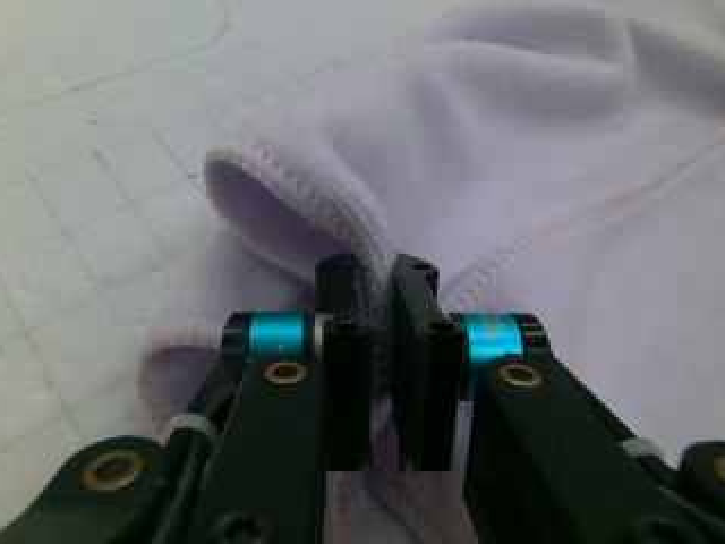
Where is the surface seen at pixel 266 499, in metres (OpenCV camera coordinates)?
(-0.010, 0.023, 0.049)

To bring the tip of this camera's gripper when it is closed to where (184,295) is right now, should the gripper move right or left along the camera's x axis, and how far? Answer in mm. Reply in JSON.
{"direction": "left", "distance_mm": 41}

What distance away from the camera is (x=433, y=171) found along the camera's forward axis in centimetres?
16.1

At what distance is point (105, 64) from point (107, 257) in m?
0.088

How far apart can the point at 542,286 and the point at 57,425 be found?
5.04 inches

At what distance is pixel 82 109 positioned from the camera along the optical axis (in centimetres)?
15.7

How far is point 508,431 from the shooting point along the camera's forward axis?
63mm

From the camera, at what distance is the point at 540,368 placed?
7.5cm

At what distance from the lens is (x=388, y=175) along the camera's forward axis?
140mm

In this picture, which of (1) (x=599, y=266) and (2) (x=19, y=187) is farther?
(1) (x=599, y=266)

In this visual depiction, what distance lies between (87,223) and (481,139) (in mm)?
132

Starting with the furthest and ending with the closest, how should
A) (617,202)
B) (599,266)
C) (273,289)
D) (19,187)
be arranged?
(617,202) → (599,266) → (19,187) → (273,289)

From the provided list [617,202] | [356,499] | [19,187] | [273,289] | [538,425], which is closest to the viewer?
[538,425]

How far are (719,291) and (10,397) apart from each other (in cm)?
20.7

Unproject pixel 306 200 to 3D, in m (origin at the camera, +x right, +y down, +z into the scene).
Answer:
(-0.012, -0.015, 0.104)

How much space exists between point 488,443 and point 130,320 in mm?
92

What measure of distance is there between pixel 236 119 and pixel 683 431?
0.519 feet

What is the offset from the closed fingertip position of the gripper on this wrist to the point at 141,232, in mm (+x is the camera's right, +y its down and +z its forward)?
(-64, -19, 21)

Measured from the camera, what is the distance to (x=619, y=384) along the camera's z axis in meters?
0.130

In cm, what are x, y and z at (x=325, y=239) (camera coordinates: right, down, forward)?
(-0.9, -0.8, 11.5)

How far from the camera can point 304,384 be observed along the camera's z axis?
6.9cm

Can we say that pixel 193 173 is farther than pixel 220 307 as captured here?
Yes

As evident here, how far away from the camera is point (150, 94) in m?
0.168

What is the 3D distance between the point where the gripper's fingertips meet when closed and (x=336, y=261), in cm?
1.8

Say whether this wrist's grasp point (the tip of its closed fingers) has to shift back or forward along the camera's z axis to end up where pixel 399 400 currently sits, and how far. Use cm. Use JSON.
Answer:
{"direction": "back", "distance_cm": 2.4}

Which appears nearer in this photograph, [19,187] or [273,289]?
[273,289]

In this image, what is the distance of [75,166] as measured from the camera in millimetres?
144
